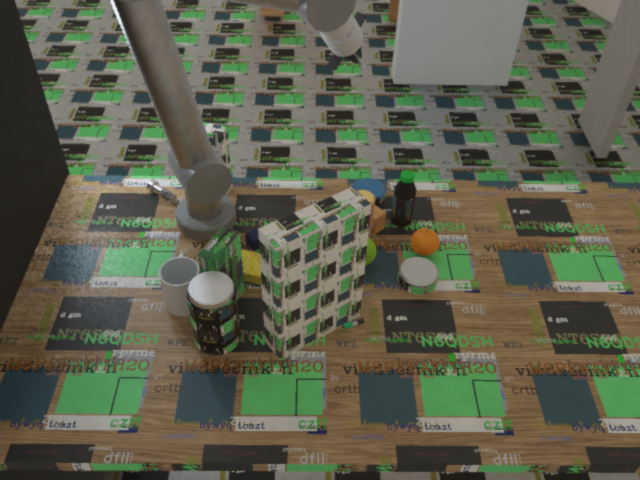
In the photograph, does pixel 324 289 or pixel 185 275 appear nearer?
pixel 324 289

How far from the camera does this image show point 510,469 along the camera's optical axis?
111.8 centimetres

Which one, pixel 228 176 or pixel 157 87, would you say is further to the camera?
pixel 228 176

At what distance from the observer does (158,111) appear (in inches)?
49.53

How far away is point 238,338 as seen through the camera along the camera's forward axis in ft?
4.133

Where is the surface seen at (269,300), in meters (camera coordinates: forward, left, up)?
(1.159, 0.090, -0.108)

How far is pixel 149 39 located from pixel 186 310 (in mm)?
522

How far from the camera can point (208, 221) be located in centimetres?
147.0

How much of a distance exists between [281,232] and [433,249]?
482mm

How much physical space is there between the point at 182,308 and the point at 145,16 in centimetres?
55.4

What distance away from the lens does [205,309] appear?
3.794 ft

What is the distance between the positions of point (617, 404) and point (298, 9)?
92.7cm

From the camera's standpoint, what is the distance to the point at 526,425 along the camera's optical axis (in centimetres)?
115.9

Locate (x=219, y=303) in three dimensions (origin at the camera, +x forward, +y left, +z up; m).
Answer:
(1.151, 0.178, -0.112)

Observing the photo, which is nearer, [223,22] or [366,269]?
[366,269]

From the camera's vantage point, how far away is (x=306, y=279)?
1137 millimetres

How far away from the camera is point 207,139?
134.9 cm
